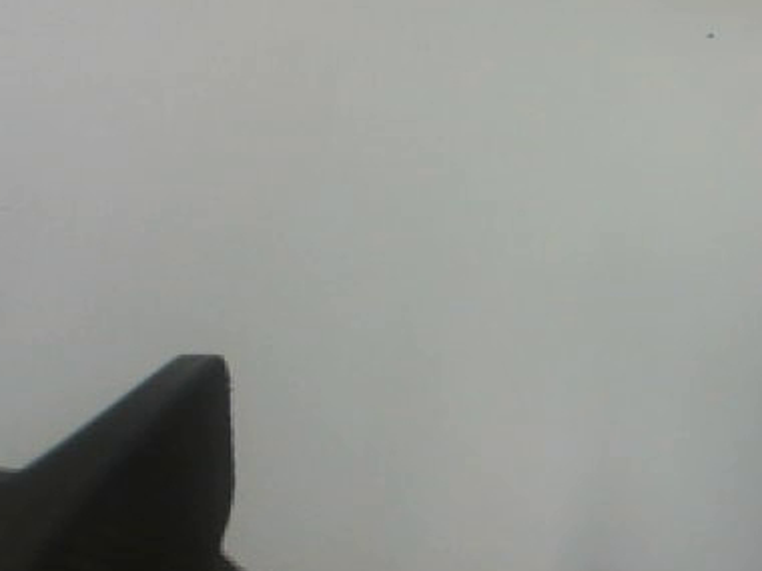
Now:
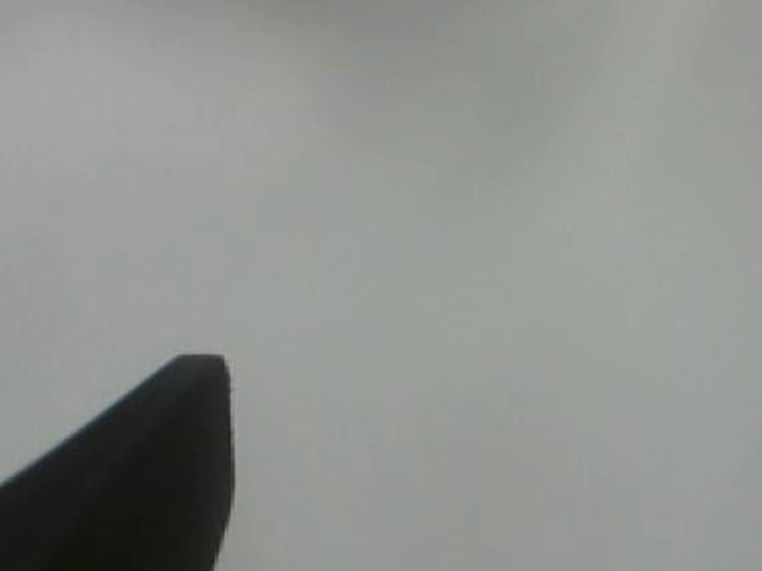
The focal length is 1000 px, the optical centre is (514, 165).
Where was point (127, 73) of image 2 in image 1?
out of view
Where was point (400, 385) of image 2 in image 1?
[88, 188]
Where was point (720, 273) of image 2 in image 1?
[399, 8]
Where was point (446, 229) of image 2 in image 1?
[104, 28]
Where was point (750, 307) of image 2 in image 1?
[434, 32]
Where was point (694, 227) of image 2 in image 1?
out of view
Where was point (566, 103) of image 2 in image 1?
out of view
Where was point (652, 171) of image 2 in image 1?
out of view
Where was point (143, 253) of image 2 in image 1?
out of view
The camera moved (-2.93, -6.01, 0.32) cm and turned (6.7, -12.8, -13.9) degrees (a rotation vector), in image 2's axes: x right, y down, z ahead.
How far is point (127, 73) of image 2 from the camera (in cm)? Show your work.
Match in image 1: out of view, so can't triangulate
Depth ≈ 48.7 cm
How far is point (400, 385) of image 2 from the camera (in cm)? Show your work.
Match in image 1: (88, 188)
Lens distortion: small
Corrected for the turn = (88, 188) rotated by (-6.7, 12.8, 13.9) degrees = (323, 229)
Shift in y = 229 - 385 = -156 px
Pixels from centre = 229 - 165 = 64 px
Depth = (focal length * move down - pixels from centre * move ahead) / shift = (1000 * (-6.01) - 64 * 0.32) / (-156) = (-6010 - 20.48) / (-156) = -6030.48 / (-156) = 38.7 cm
